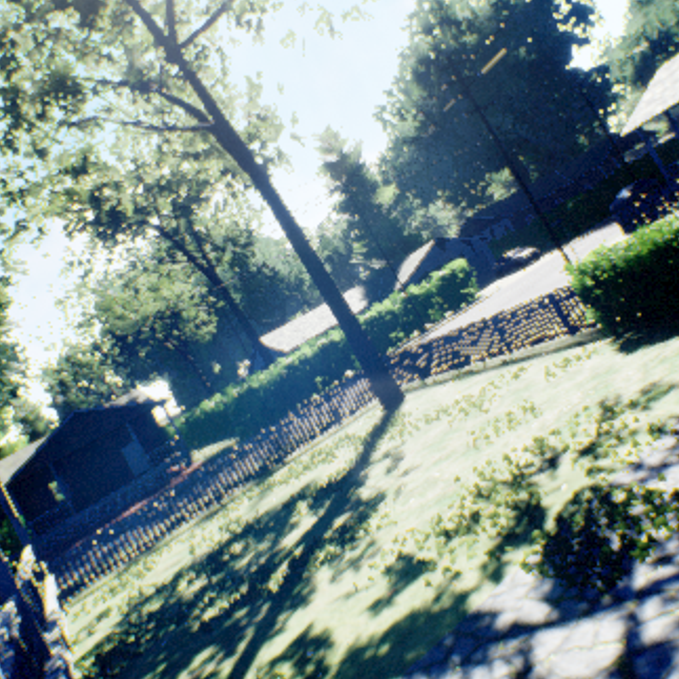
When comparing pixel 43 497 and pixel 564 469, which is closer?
pixel 564 469

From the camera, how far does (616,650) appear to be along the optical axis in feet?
17.2

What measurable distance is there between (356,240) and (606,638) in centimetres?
7380

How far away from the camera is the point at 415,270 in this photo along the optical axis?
57.4 meters

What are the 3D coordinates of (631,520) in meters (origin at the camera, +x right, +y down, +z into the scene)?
(2.87, 1.73, 6.79)

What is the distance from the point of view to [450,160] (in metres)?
77.4

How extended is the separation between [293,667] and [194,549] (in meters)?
9.98

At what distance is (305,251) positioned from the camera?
21909 millimetres

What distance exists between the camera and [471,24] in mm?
76287

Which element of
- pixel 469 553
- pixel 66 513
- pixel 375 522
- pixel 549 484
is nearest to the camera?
pixel 469 553

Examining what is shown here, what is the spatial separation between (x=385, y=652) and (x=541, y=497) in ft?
9.24

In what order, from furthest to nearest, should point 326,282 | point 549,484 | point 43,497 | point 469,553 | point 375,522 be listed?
point 43,497 > point 326,282 > point 375,522 > point 549,484 > point 469,553

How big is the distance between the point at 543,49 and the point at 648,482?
7177 centimetres

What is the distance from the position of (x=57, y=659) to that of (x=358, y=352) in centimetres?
1395

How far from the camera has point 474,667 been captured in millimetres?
6064

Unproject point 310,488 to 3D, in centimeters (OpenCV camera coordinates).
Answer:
(-71, 353, 1680)

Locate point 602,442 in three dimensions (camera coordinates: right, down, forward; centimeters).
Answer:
(349, 132, 910)

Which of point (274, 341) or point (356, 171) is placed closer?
point (274, 341)

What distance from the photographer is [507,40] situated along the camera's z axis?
7497 centimetres

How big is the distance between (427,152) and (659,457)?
233 ft

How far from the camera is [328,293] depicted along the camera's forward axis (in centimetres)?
2202

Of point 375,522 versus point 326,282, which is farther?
point 326,282

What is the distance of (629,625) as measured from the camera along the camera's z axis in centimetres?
542
